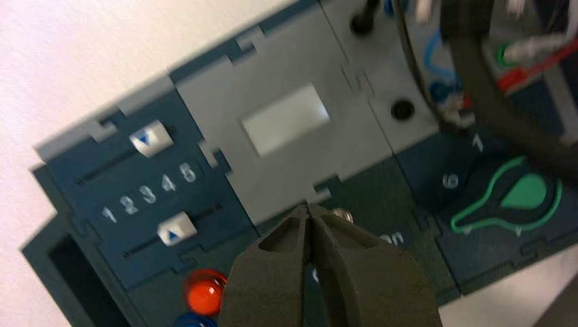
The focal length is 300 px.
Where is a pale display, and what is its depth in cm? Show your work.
Location: (285, 127)
Edges: (250, 139), (321, 101)
Apparent size = √((321 − 250)² + (139 − 101)²) = 81 px
True size ≈ 4.9 cm
Distance = focal length × true size ÷ apparent size = 300 × 4.9 ÷ 81 = 18.1 cm
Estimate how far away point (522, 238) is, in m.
0.188
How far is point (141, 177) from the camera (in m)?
0.186
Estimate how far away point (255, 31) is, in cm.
17.3
